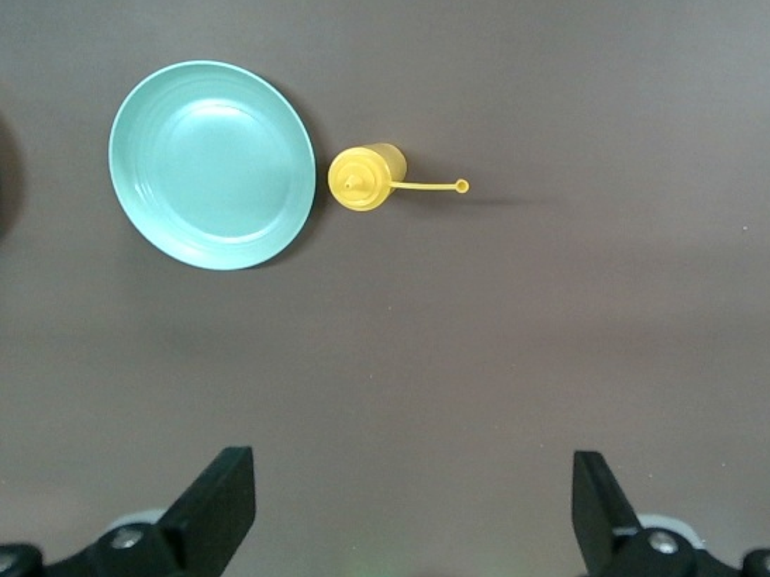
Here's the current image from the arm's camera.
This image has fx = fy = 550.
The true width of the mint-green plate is 0.199 metres.
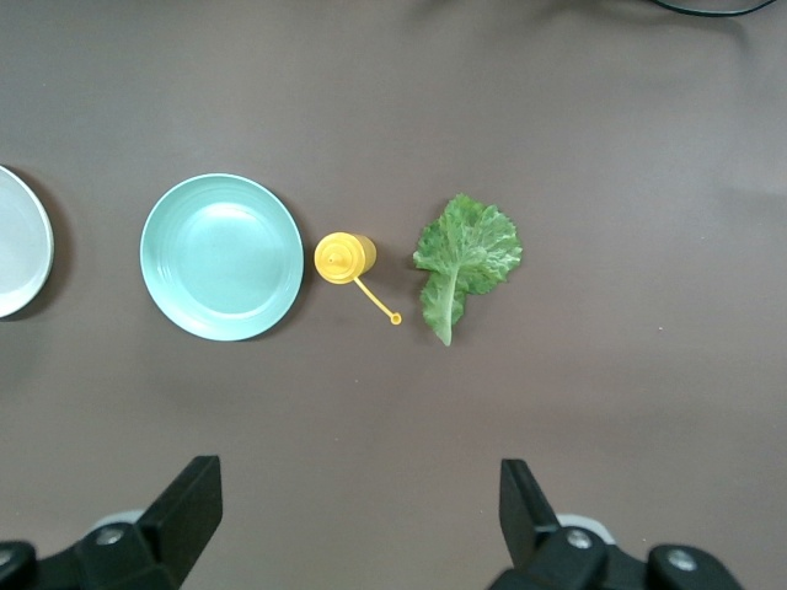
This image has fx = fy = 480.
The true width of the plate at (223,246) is 0.197 metres.
